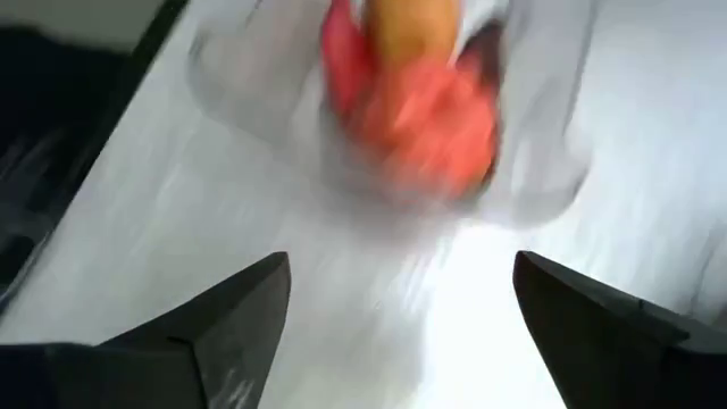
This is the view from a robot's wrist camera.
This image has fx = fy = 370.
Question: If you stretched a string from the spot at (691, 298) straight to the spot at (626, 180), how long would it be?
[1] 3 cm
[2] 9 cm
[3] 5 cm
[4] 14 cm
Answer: [2] 9 cm

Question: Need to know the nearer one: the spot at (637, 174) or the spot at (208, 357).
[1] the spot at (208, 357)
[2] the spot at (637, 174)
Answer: [1] the spot at (208, 357)

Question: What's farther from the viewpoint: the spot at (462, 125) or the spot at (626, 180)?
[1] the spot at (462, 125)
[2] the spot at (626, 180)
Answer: [2] the spot at (626, 180)

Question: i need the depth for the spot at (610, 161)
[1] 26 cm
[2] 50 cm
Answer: [1] 26 cm

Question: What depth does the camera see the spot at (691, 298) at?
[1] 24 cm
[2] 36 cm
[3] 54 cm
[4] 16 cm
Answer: [1] 24 cm

